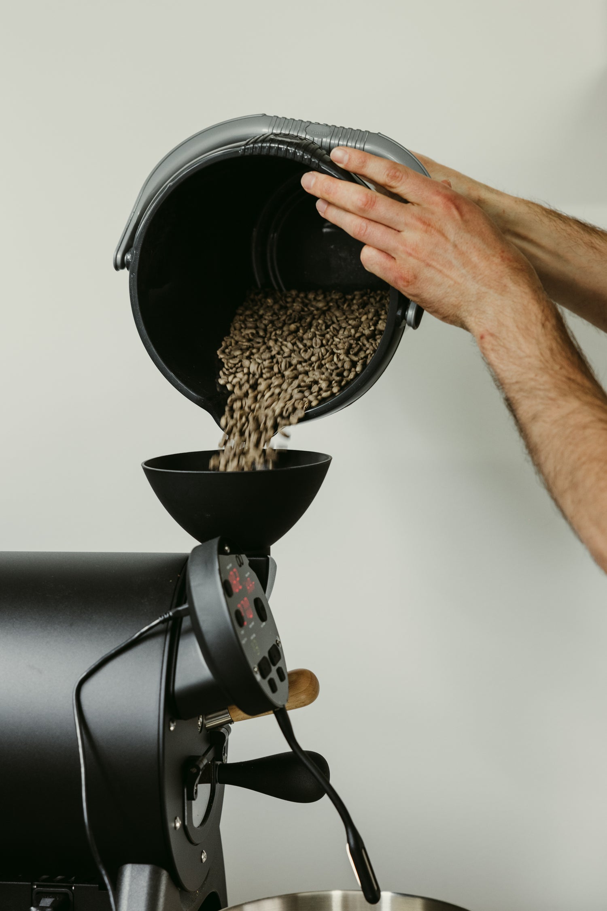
the black funnel depth estimate: 77.8 cm
